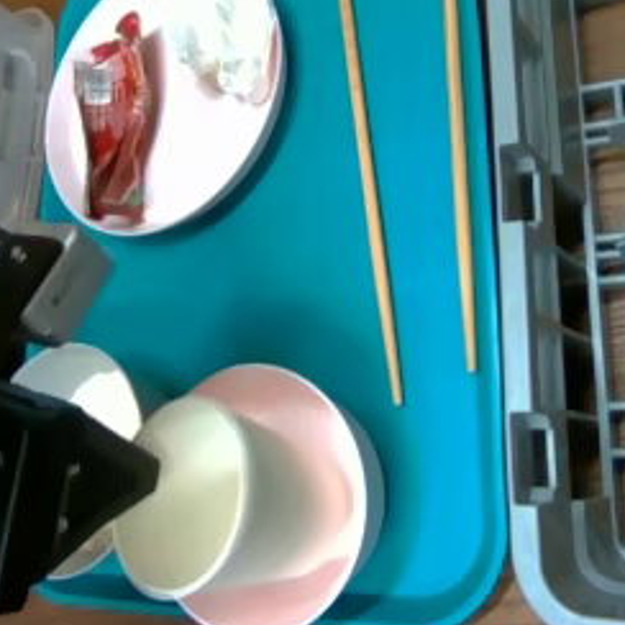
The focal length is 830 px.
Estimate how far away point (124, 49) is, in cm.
53.9
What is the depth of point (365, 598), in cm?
38.6
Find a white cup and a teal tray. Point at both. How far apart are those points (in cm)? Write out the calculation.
White cup: pixel (216, 534), depth ~ 32.9 cm
Teal tray: pixel (249, 283), depth ~ 46.6 cm
Offset in the image plane ~ 8.8 cm
Depth offset = 46.6 - 32.9 = 13.7 cm
Distance = sqrt(offset in the image plane**2 + depth offset**2) = sqrt(8.8**2 + 13.7**2) = 16.3 cm
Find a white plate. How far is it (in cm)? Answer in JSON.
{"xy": [211, 137], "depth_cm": 50.1}
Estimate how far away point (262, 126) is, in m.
0.468
